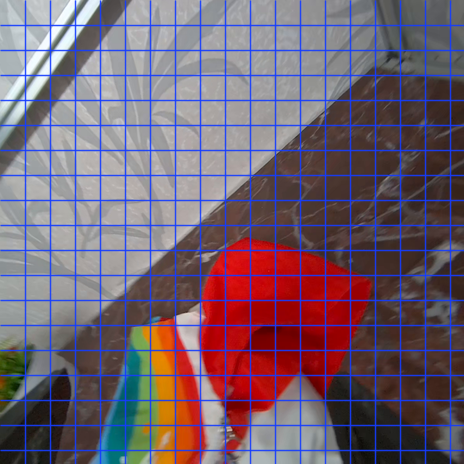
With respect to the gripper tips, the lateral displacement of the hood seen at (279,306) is 103 mm right.
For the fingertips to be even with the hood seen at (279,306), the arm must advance 180 mm.
